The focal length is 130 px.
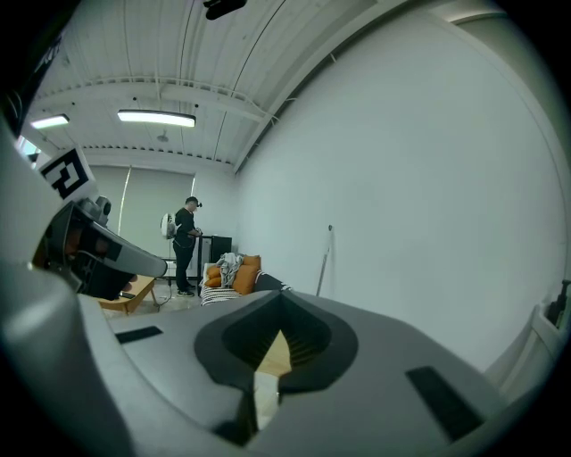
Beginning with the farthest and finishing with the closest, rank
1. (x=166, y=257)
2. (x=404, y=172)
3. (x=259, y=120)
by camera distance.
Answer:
(x=166, y=257) > (x=259, y=120) > (x=404, y=172)

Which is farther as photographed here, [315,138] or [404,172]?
[315,138]

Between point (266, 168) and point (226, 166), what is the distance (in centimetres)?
196.3

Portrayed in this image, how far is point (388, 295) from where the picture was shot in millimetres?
475

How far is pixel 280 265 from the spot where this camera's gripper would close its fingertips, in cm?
117.6

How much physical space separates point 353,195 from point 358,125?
17.71 inches

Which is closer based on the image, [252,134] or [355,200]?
[355,200]

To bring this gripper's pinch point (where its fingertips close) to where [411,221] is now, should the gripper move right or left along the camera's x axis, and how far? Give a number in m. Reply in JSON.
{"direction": "right", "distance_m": 0.524}

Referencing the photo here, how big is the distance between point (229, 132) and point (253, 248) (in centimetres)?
204.8

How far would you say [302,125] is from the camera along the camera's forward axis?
3.684 feet

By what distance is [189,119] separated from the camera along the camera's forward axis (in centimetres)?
122.8

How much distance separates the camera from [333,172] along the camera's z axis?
0.812 meters

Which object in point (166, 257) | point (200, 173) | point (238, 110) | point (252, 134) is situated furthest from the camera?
point (200, 173)

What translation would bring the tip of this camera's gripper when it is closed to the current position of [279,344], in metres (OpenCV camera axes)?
(-0.012, 0.328, 0.246)

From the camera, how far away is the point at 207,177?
2.882m

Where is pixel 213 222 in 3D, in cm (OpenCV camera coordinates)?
(-162.5, -6.4, 285.3)

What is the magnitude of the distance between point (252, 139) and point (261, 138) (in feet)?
0.611

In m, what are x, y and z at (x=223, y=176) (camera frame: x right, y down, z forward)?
(-1.529, -1.214, 3.063)

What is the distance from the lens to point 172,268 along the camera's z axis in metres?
2.338

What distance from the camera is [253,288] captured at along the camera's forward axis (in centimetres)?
141.7

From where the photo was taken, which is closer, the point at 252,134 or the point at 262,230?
the point at 262,230

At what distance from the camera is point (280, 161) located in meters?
1.428

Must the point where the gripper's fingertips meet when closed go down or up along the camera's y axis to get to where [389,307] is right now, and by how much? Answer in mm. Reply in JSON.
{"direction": "down", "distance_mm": 312}

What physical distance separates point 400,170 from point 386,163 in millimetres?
76

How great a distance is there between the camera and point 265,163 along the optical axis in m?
1.805

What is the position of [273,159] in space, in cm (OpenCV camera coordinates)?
(-15.1, -82.7, 159.0)

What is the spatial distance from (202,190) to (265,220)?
86.69 inches
